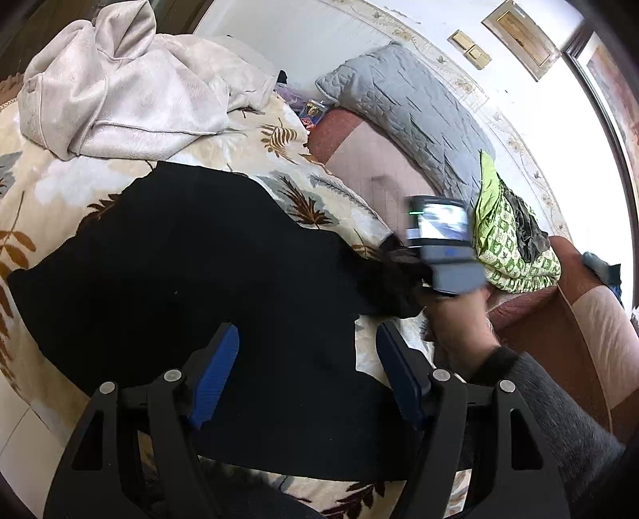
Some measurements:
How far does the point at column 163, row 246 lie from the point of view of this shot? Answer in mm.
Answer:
186 millimeters
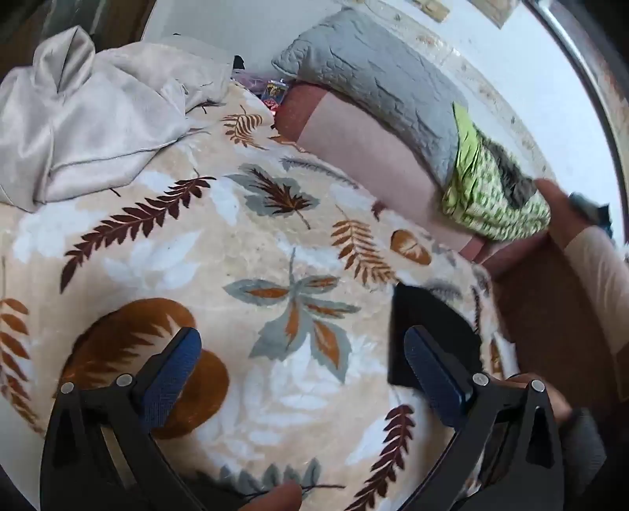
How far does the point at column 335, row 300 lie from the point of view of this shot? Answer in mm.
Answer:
292 millimeters
